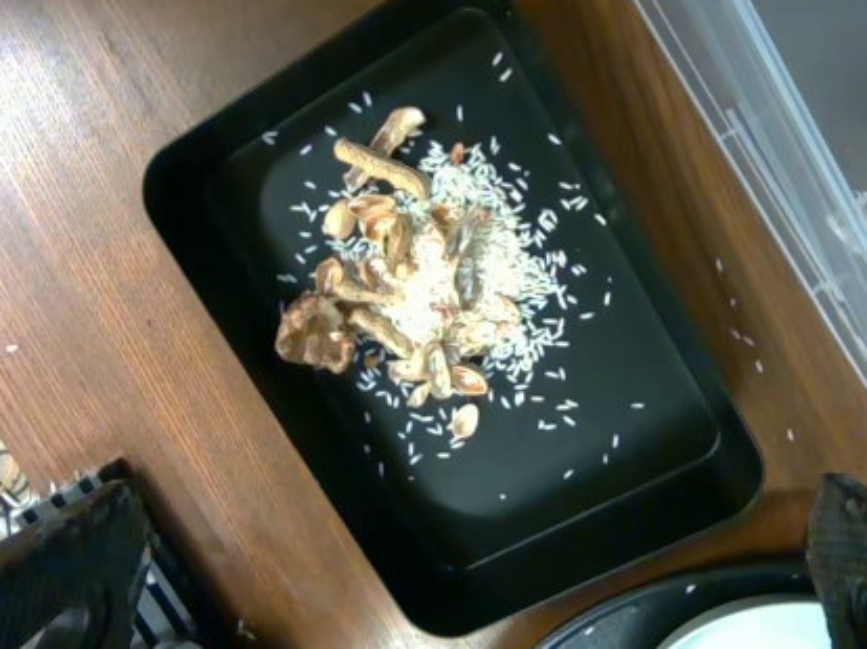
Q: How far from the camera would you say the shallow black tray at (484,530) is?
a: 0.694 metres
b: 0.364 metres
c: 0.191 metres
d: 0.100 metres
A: b
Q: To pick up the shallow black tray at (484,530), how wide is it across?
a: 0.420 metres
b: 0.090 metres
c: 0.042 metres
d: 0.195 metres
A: d
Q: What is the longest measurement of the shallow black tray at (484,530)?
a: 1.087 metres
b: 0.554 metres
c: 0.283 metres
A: c
